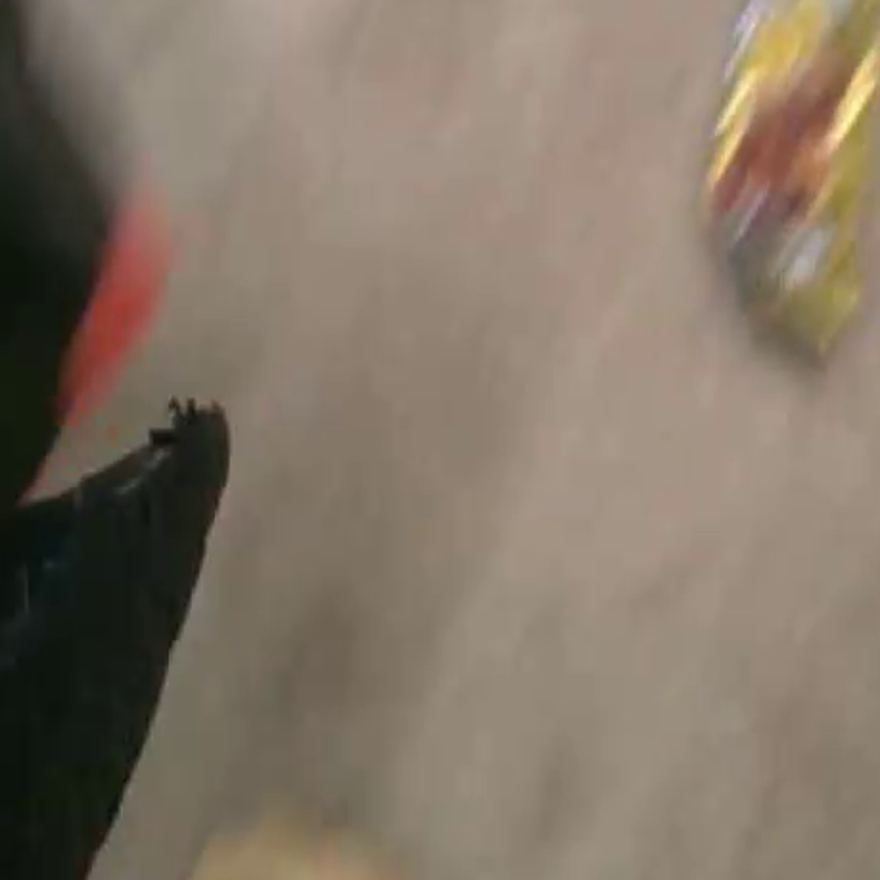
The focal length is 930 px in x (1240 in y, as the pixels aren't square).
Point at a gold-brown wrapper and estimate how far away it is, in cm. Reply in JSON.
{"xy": [802, 89], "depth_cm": 47.4}
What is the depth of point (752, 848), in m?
0.344
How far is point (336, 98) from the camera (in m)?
0.489
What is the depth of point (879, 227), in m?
0.457
